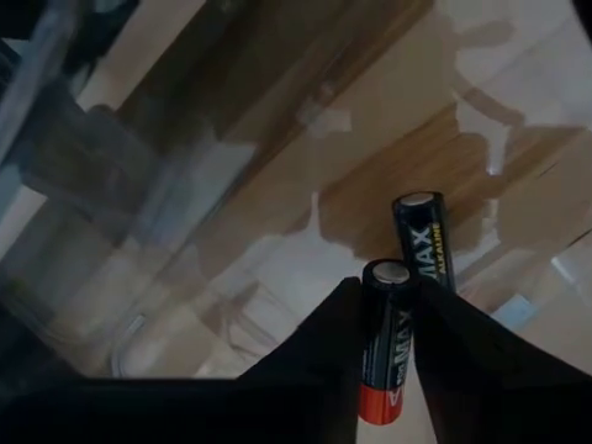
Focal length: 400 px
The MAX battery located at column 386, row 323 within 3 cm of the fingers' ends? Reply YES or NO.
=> YES.
